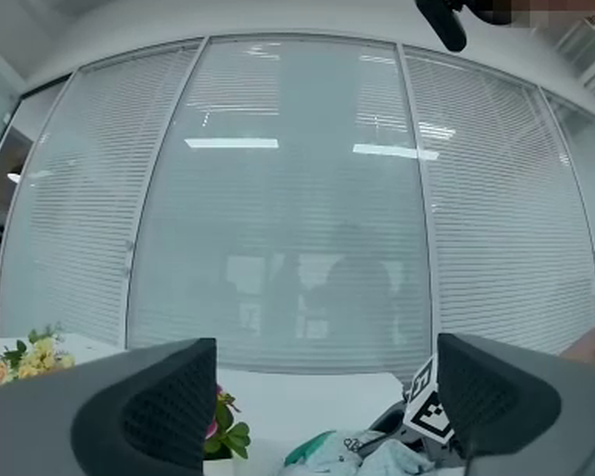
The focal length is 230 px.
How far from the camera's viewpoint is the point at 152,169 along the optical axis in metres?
0.879

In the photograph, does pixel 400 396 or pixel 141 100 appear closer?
pixel 400 396

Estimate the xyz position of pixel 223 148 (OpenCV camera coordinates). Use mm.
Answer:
(-301, -354, 893)

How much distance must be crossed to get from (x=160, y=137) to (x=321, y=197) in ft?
2.455

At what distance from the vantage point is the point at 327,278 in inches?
29.86

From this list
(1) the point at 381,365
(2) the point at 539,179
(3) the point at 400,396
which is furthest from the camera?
(2) the point at 539,179

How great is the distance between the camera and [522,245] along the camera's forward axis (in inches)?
28.19

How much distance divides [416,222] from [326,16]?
1336mm

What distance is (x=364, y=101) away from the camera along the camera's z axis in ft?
2.957

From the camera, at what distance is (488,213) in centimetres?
75.8

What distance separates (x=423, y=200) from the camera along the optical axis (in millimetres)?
785

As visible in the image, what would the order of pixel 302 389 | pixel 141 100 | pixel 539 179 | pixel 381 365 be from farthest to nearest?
pixel 141 100
pixel 539 179
pixel 381 365
pixel 302 389

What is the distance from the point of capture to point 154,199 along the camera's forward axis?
0.863m

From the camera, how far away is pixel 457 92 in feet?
2.960

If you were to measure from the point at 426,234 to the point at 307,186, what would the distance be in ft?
1.538

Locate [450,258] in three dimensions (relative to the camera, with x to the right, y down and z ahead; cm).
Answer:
(54.7, 8.0, 73.4)

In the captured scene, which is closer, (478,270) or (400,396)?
(400,396)

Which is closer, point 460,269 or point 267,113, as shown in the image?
point 460,269

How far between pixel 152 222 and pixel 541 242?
1.635 metres

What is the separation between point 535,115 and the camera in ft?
2.806

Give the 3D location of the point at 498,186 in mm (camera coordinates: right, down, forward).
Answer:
(868, -218, 779)

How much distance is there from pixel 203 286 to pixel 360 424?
0.622 meters

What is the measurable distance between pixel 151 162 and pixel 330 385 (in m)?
1.041
